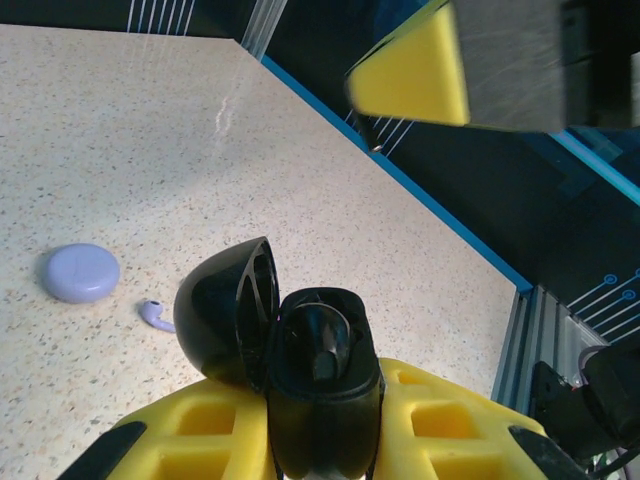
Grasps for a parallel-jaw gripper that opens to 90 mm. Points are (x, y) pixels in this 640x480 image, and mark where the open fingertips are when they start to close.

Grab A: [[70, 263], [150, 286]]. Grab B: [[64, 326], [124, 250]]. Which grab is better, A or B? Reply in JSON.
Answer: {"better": "B", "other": "finger_hits_object"}

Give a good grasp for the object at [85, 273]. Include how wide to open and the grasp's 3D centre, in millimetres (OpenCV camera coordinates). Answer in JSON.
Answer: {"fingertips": [[25, 273], [133, 283]], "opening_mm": 72, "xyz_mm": [-180, 30, 293]}

